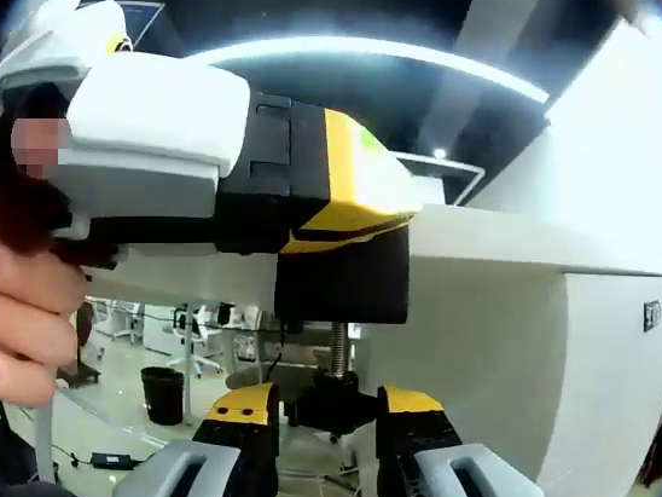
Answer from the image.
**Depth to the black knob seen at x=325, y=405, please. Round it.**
It's about 9 centimeters away.

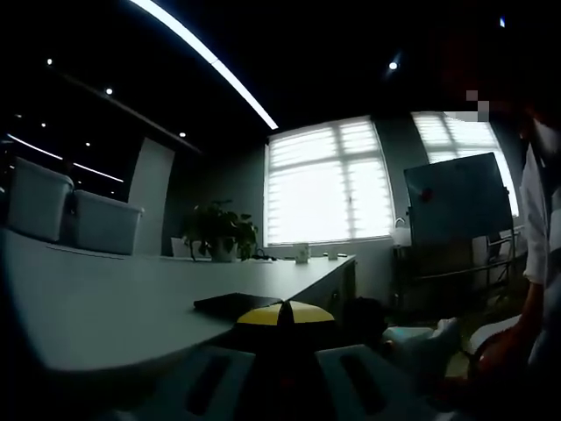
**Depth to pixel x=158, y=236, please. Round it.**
It's about 248 centimeters away.

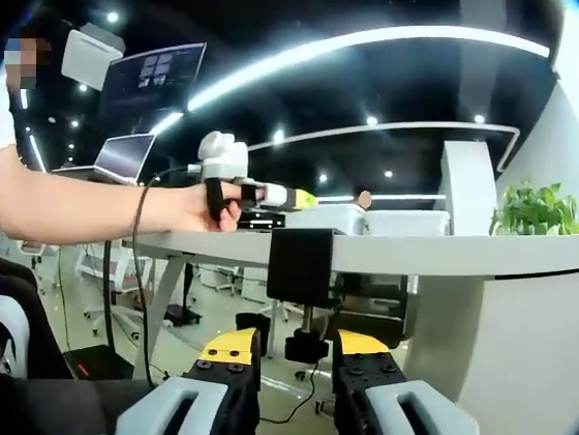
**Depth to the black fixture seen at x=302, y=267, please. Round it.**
It's about 15 centimeters away.

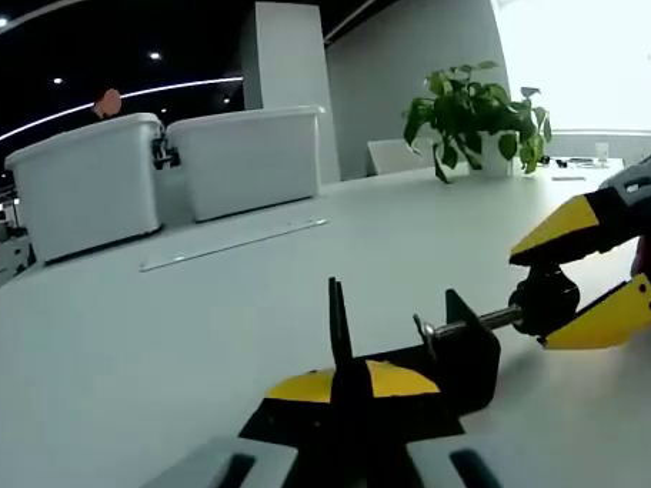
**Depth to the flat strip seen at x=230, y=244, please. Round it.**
It's about 44 centimeters away.

